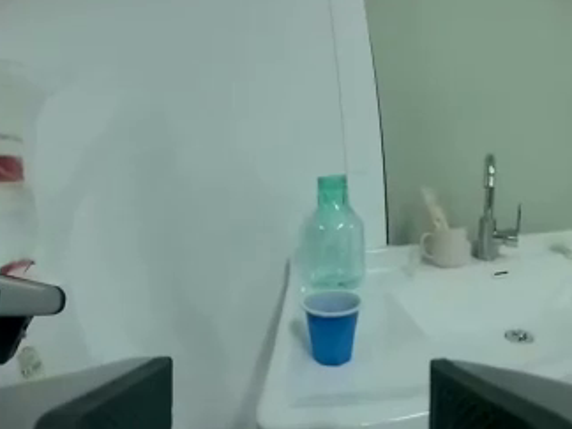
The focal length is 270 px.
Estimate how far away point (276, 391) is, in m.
0.23
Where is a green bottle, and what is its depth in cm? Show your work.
Position in the image: (332, 253)
Endpoints: (302, 233), (362, 233)
Apparent size = 362 - 302 = 60 px
Real size ~ 12.8 cm
Depth = focal length * real size / apparent size = 270 * 12.8 / 60 = 57.6 cm
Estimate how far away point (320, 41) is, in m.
0.63
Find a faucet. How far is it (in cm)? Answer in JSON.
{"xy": [489, 237], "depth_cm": 57.9}
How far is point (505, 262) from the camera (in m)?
0.57
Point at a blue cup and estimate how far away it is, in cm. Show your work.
Position in the image: (332, 313)
Endpoints: (309, 328), (355, 328)
Apparent size = 355 - 309 = 46 px
Real size ~ 5.3 cm
Depth = focal length * real size / apparent size = 270 * 5.3 / 46 = 31.1 cm
